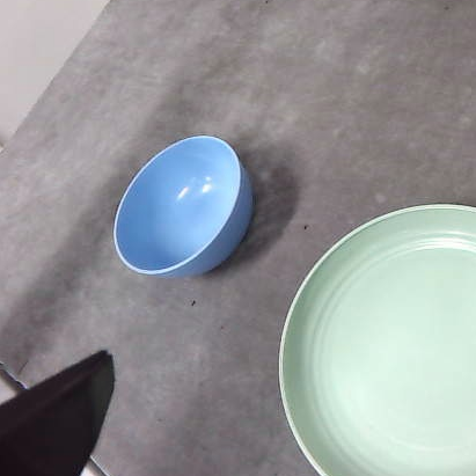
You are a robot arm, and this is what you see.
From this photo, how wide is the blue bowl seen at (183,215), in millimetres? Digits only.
131
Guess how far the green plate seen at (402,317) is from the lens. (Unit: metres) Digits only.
0.363
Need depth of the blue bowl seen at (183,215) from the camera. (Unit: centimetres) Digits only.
50.6
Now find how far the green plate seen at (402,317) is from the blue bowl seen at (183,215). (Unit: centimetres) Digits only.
24.7
